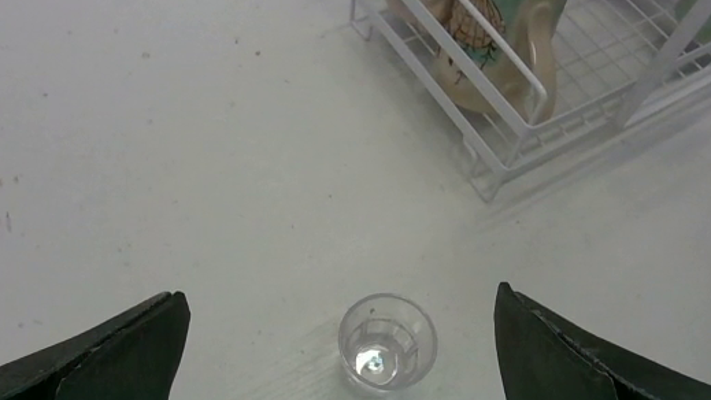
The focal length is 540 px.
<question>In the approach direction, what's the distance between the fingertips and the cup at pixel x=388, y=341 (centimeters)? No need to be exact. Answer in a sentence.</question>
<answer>The along-axis distance from the fingertips to the cup at pixel x=388, y=341 works out to 14 centimetres.</answer>
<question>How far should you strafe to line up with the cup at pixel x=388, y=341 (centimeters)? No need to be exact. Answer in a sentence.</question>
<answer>The horizontal offset in the image from the tool tip to the cup at pixel x=388, y=341 is 3 centimetres to the right.</answer>
